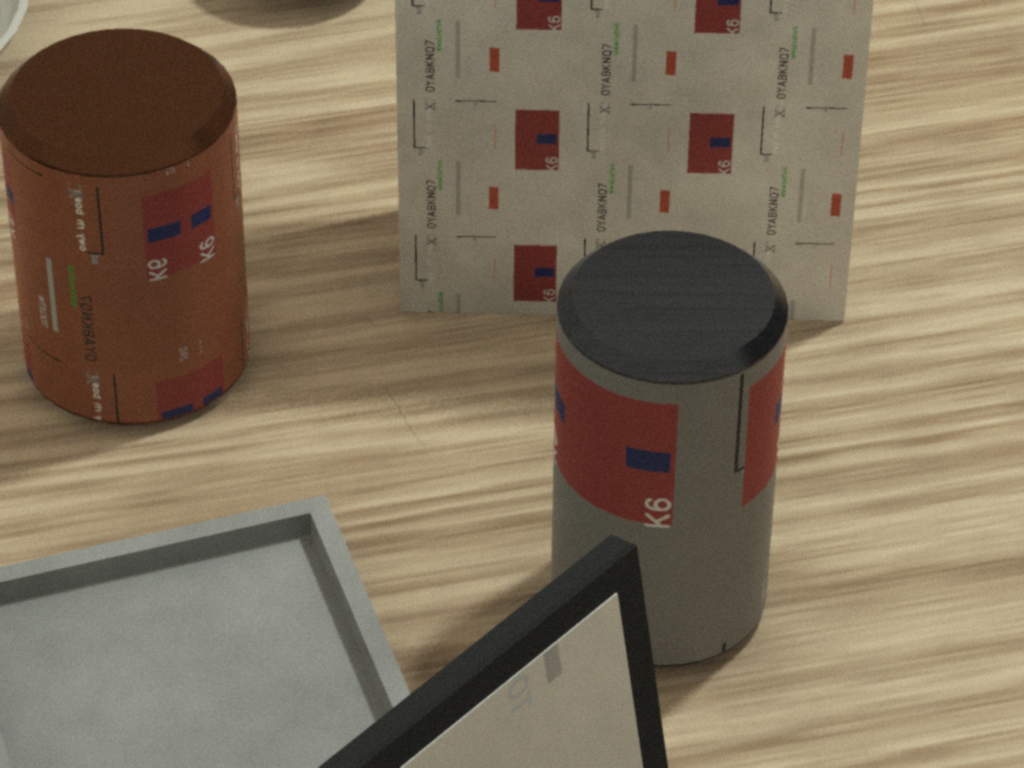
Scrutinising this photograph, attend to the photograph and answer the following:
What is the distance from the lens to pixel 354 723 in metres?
1.045

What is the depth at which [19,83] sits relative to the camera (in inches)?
43.33

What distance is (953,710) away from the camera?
105.5 cm

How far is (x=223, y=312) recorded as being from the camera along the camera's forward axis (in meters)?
1.131

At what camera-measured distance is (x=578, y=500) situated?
1034 millimetres

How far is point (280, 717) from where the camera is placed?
1.047 metres

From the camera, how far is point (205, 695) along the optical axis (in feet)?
3.455

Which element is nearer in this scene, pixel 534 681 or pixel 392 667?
pixel 534 681

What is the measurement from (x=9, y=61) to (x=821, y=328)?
32.2 cm

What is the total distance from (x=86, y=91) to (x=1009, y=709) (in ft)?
1.113

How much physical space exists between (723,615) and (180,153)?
0.709 feet

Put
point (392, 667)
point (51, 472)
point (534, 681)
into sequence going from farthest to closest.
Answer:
1. point (51, 472)
2. point (392, 667)
3. point (534, 681)

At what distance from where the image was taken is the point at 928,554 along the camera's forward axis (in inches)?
43.49

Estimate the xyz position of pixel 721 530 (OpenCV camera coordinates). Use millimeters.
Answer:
(61, 43, 1030)

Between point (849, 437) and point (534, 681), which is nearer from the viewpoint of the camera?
point (534, 681)

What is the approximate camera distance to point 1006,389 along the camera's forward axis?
1163 mm

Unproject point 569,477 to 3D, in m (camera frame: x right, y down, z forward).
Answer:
(0.017, 0.027, 1.033)

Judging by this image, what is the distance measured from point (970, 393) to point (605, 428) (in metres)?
0.199

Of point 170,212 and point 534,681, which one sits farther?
point 170,212

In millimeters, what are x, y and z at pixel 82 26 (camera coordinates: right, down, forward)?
(-159, -132, 1310)

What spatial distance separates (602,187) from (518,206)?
2.9 cm

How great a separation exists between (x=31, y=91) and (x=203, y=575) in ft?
0.521

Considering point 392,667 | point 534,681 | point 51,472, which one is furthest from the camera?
point 51,472
